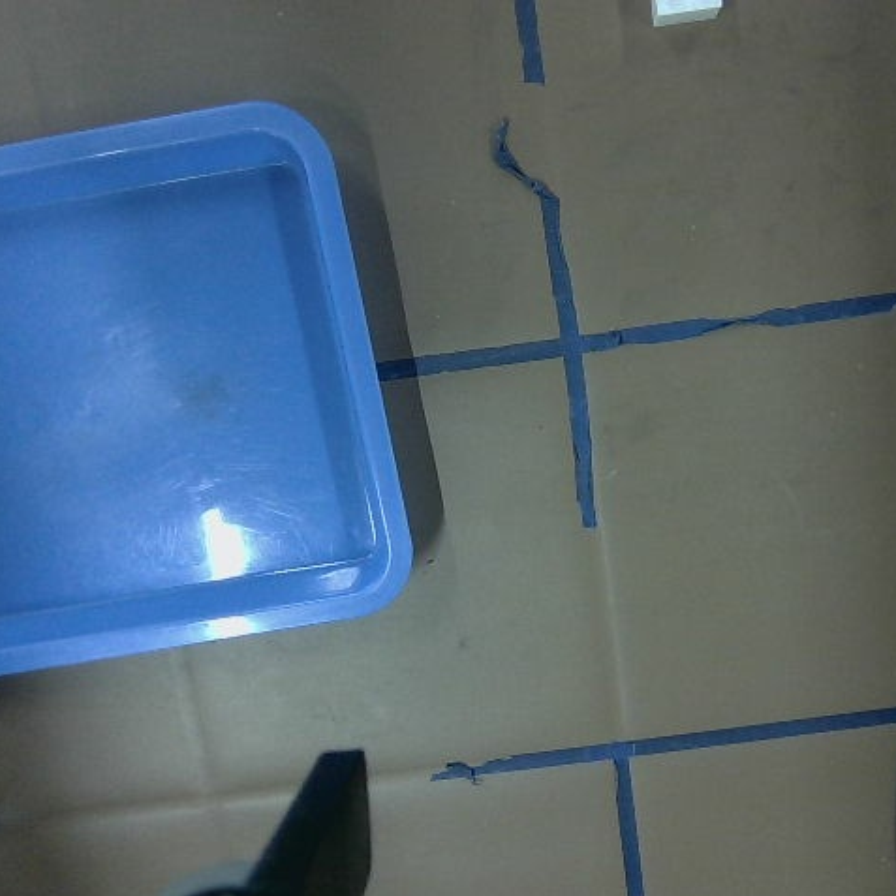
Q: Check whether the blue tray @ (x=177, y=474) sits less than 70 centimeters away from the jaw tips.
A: Yes
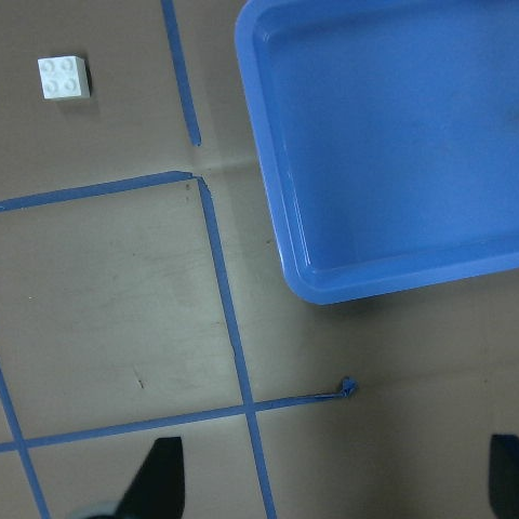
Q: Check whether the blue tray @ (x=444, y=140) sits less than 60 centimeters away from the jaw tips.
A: Yes
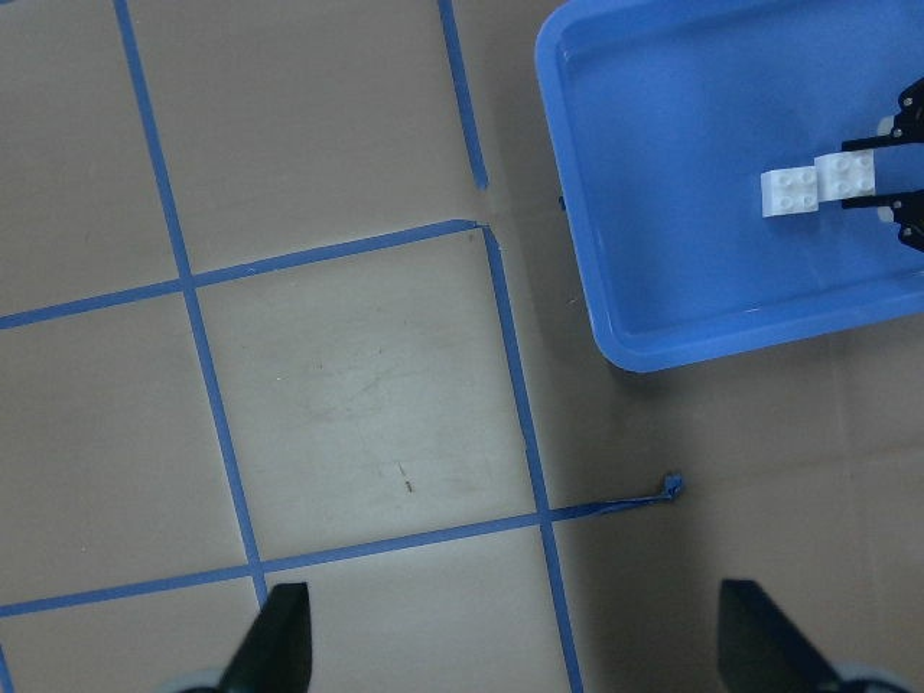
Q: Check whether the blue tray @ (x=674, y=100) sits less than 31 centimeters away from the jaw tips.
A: No
